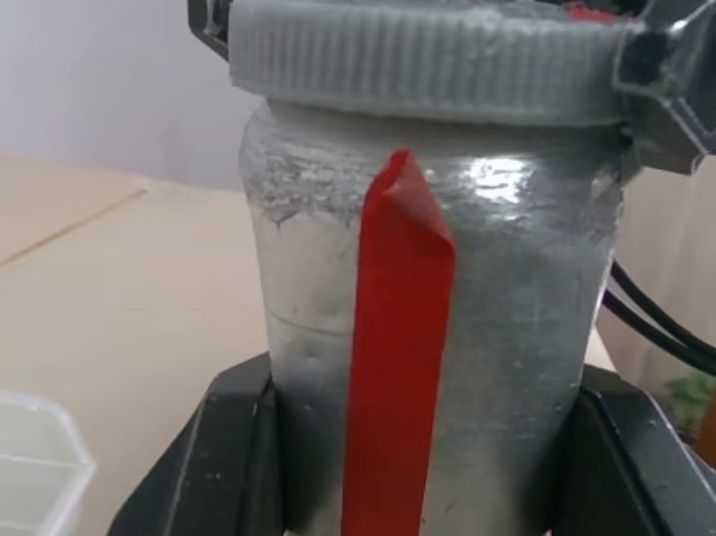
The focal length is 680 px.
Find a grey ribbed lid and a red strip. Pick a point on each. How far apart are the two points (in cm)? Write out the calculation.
Grey ribbed lid: at (455, 59), depth ≈ 5.7 cm
Red strip: at (405, 244), depth ≈ 6.1 cm
Difference in the image plane ≈ 1.6 cm
Depth difference = 6.1 − 5.7 = 0.4 cm
Distance = √(difference in the image plane² + depth difference²) = √(1.6² + 0.4²) = 1.6 cm
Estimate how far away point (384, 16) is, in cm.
5.8
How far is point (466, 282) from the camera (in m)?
0.064
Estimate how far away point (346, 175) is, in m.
0.065
